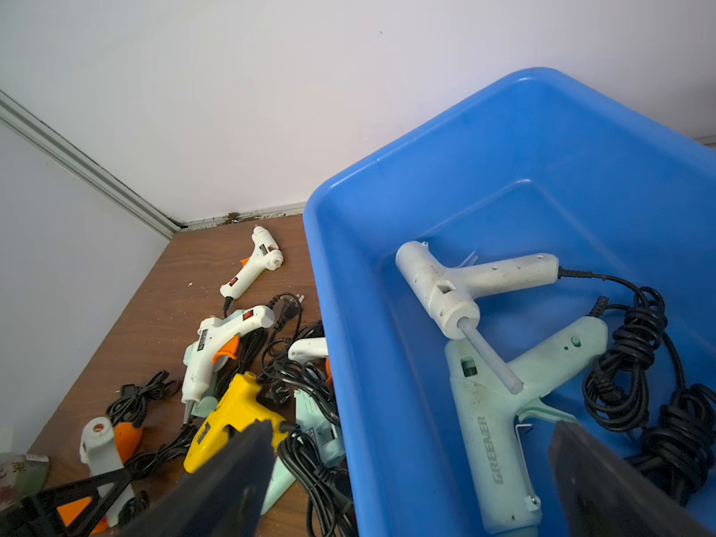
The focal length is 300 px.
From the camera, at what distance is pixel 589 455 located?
65mm

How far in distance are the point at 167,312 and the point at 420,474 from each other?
0.59 metres

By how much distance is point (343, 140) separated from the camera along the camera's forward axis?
1.448ft

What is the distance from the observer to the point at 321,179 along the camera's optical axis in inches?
20.51

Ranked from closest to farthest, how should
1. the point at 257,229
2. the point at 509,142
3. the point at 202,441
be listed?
the point at 509,142
the point at 202,441
the point at 257,229

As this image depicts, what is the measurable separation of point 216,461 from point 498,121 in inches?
14.44

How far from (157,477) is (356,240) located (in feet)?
1.23

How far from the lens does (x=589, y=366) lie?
0.760 feet

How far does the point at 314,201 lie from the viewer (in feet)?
1.20

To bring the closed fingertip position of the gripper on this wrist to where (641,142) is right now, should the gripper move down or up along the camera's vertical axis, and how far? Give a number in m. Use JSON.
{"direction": "up", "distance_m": 0.143}

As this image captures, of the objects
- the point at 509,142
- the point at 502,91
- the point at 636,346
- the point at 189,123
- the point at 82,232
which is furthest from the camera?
the point at 82,232

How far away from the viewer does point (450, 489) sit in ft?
0.79

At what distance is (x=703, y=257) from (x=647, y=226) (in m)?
0.05

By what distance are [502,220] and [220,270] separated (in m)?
0.54

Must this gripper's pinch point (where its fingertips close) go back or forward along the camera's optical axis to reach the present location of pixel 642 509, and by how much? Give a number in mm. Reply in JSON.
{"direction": "back", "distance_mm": 44}

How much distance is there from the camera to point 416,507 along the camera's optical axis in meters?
0.19

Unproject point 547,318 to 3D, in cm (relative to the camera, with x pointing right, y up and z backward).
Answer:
(19.3, -4.7, -28.1)

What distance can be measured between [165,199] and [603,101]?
2.575 ft

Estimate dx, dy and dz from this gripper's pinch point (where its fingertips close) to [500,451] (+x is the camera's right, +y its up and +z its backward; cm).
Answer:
(9.3, -7.7, -11.8)

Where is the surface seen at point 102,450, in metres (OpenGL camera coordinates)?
(-0.301, -0.203, -0.406)

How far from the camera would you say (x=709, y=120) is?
0.28 m

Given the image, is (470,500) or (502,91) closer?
(470,500)

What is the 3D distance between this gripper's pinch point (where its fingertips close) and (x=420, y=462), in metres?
0.17

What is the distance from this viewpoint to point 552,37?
27.2 cm

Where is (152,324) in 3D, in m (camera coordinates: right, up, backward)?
(-0.389, -0.101, -0.642)

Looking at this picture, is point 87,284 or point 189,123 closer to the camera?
point 189,123
